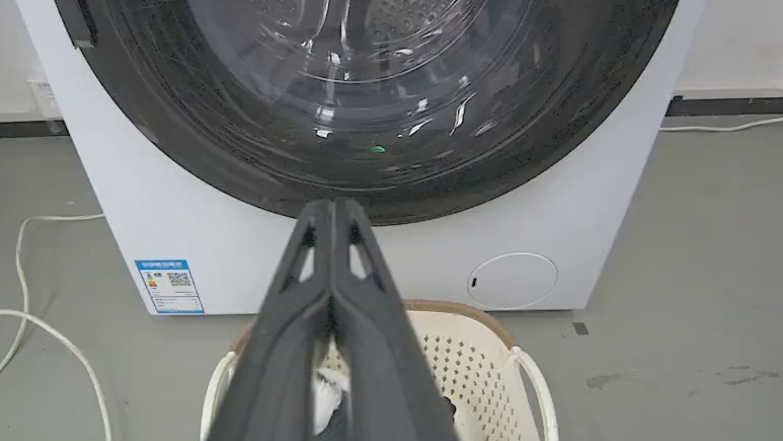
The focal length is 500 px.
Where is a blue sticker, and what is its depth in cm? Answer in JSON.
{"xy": [167, 276], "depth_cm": 64.6}
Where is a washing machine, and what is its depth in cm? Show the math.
Position in the image: (370, 17)
Opposite edges: (46, 74), (679, 74)
Size in the image = 679 - 46 = 633 px
True size ≈ 59.9 cm
Depth = focal length · true size / size in the image = 500 · 59.9 / 633 = 47.3 cm
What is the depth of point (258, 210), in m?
0.569
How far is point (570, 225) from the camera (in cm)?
57.5
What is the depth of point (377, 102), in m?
0.514
